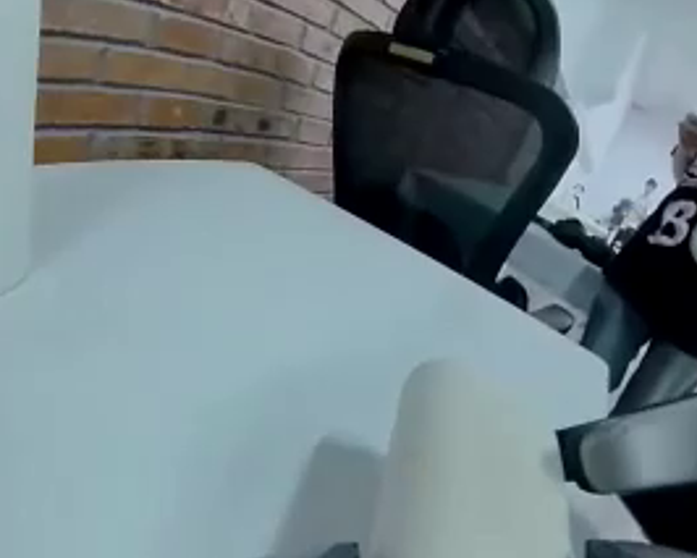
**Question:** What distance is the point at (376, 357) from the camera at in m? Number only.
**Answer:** 0.275

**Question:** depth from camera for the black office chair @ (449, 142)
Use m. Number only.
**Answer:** 0.592

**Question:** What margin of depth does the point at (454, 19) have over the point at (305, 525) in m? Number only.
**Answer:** 0.375

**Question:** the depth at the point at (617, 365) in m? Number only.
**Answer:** 0.821

